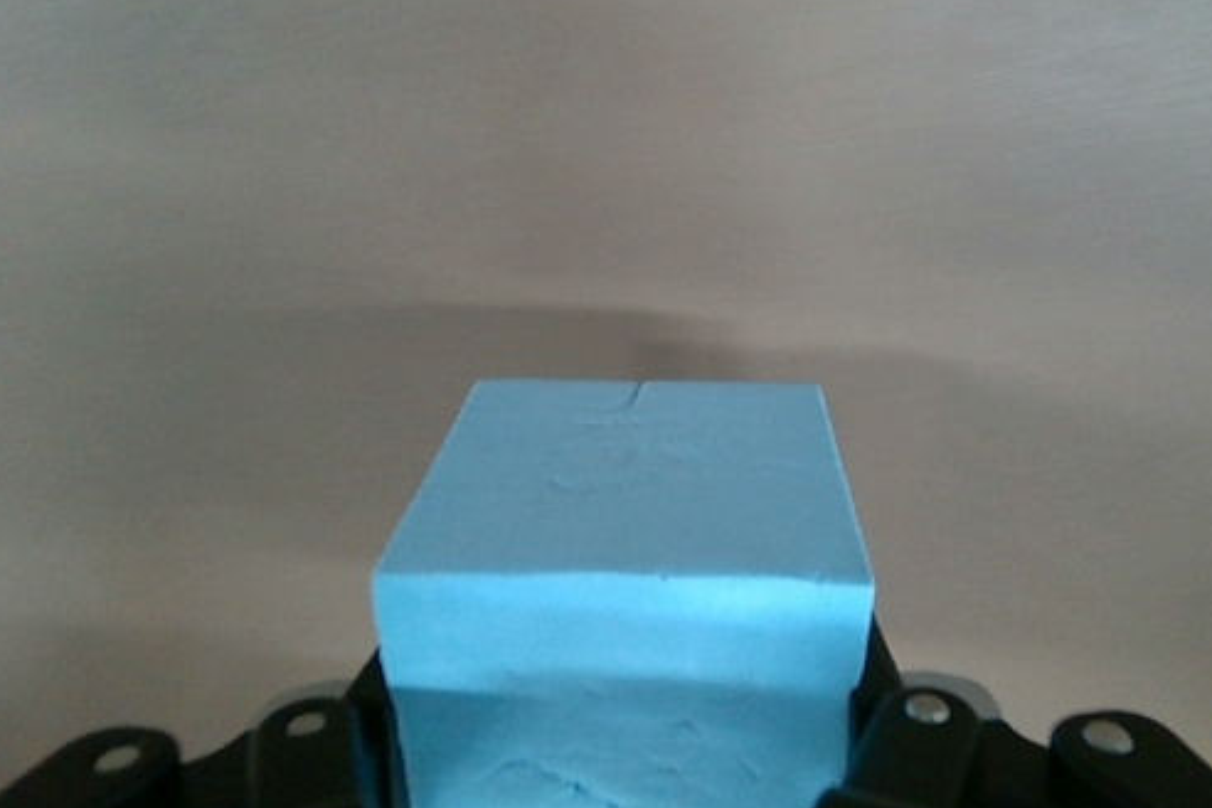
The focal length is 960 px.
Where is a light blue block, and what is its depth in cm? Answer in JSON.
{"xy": [624, 580], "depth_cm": 11.4}
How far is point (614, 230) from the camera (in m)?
0.212
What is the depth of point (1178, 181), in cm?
20.7
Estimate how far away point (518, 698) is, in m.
0.117
